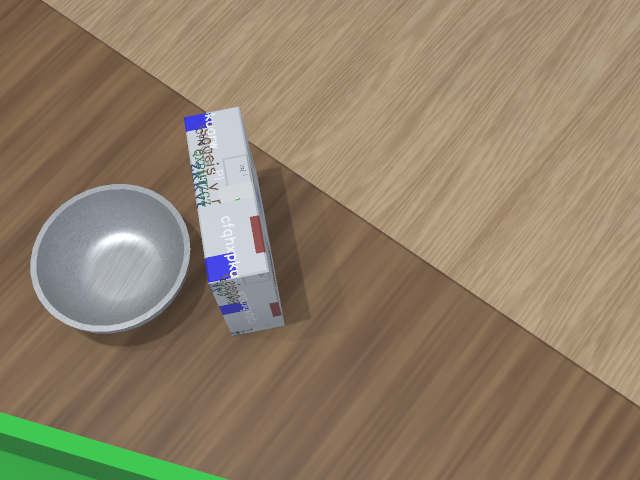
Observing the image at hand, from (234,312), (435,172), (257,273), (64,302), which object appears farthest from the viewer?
(435,172)

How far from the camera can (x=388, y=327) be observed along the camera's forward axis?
0.464 metres

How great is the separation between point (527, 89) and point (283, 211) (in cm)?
84.6

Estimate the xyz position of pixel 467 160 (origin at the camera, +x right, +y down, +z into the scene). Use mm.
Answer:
(195, -105, 1221)

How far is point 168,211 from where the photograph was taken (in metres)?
0.471

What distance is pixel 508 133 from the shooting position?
1.235 meters

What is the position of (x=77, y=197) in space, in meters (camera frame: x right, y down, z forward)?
(-0.125, -0.022, 0.475)

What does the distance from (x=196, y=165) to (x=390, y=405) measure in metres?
0.148

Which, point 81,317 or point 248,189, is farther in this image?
point 81,317

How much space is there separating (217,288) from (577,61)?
99.2 cm

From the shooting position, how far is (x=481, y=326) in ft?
1.512

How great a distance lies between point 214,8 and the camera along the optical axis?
1.354 m

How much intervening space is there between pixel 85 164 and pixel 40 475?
0.562ft

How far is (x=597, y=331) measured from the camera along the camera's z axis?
3.649 ft

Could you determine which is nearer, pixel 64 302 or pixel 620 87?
pixel 64 302

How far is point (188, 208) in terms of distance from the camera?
499 millimetres

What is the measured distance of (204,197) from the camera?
0.420 meters
